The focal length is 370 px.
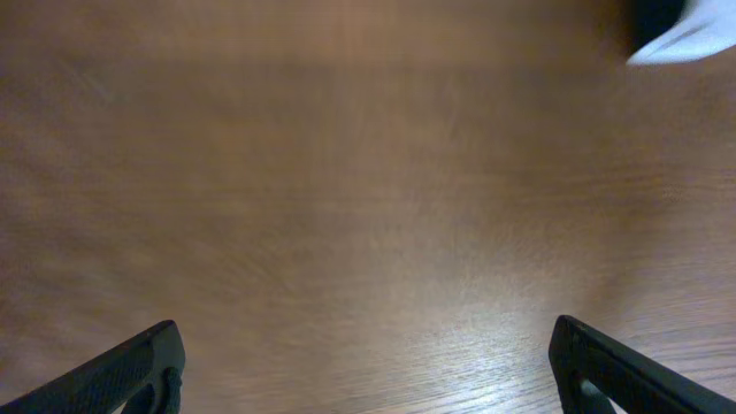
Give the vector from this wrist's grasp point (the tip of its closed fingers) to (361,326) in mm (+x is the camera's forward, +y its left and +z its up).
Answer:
(163, 4, -48)

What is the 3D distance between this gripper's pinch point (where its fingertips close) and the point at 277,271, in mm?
161

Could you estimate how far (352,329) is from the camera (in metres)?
0.257

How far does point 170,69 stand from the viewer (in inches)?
9.00

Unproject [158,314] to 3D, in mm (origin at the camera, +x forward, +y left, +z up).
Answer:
(230, 131, -66)

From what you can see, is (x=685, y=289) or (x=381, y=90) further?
(x=685, y=289)

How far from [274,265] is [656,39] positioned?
31.4 centimetres

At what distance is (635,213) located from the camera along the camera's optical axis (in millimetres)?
309

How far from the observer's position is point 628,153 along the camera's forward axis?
1.004 feet

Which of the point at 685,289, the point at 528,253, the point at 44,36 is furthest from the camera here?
the point at 685,289

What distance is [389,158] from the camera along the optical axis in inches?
10.25

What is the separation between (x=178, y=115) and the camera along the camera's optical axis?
0.230 m

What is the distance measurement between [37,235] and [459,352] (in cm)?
28.1

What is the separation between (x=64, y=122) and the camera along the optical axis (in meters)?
0.216

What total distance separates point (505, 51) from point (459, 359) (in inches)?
9.15

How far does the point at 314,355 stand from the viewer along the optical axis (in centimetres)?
25.1

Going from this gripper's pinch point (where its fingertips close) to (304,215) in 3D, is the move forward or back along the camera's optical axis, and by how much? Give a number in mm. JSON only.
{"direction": "forward", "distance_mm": 153}

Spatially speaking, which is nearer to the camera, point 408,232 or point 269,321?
point 269,321

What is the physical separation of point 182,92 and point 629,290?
370 millimetres

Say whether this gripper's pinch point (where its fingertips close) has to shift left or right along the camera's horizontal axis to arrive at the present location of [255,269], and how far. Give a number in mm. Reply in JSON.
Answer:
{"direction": "left", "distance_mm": 73}

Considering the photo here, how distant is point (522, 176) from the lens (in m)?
0.284

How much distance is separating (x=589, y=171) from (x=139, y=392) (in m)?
0.321

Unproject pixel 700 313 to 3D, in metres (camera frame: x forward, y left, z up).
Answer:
(0.326, -0.293, -0.093)

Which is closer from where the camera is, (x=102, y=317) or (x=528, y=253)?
(x=102, y=317)

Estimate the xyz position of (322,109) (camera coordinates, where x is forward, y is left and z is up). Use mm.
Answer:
(250, 31, 66)

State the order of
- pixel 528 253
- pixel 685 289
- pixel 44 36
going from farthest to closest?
pixel 685 289 > pixel 528 253 > pixel 44 36

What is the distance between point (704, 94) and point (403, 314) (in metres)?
0.325
